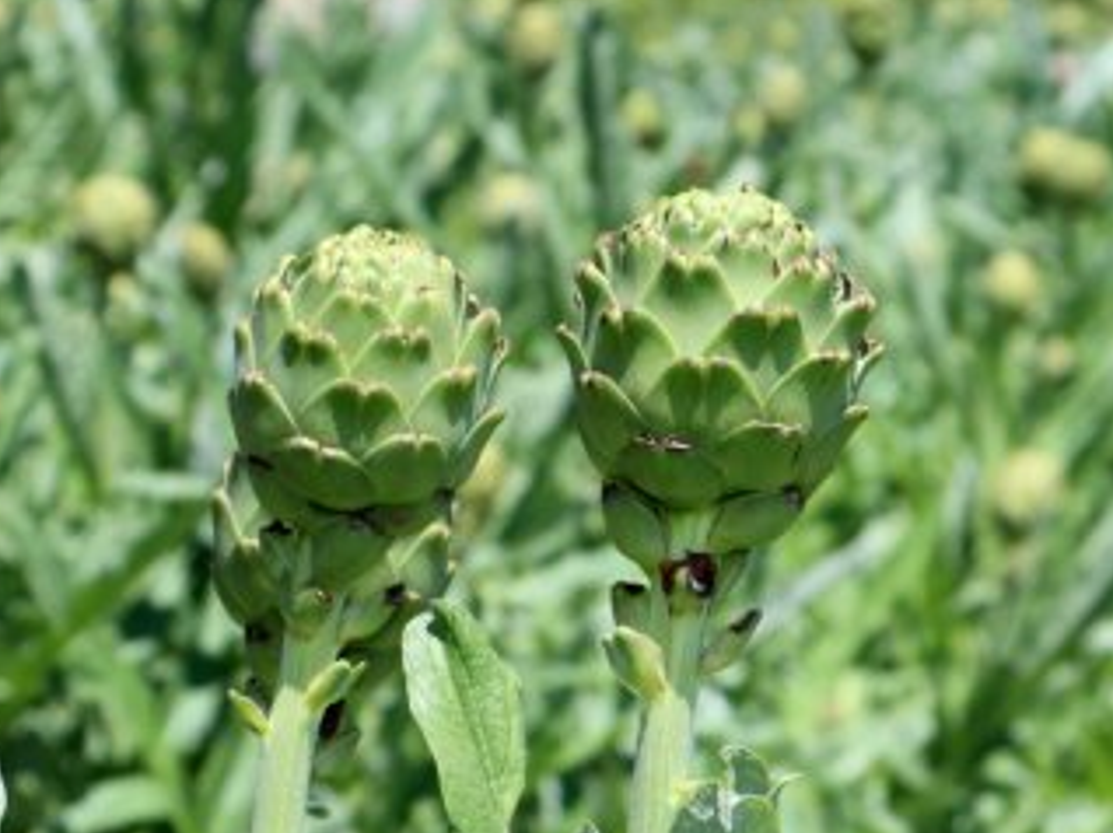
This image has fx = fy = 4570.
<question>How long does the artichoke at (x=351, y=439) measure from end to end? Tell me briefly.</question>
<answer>Around 13 cm, longest side.</answer>
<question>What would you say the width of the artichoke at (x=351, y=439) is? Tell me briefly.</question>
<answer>Around 7 cm across.</answer>
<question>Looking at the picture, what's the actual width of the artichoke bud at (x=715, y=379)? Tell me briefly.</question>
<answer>The artichoke bud at (x=715, y=379): about 8 cm.</answer>
